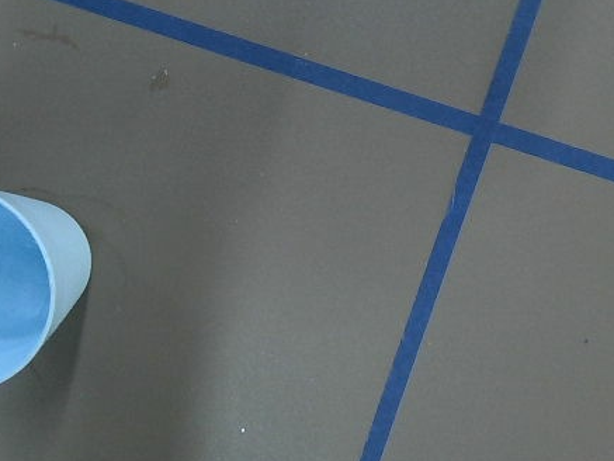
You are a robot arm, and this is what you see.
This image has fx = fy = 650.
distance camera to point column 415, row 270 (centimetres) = 32
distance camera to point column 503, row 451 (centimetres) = 33
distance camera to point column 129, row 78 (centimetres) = 30
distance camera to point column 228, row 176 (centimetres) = 31
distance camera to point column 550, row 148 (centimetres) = 32
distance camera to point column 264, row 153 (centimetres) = 31
